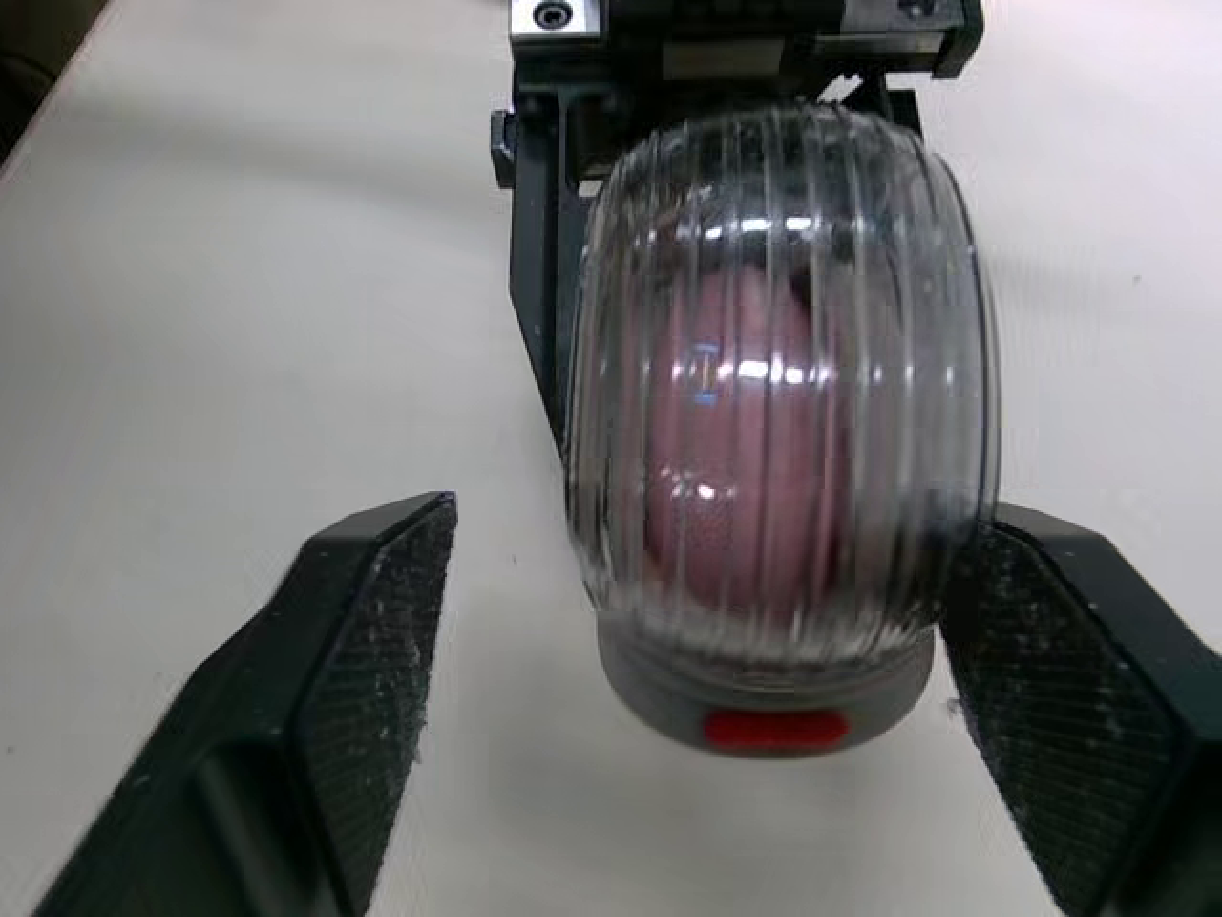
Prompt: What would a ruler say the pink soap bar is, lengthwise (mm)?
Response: 37 mm

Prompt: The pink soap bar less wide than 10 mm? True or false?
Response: False

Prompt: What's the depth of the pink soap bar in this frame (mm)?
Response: 78 mm

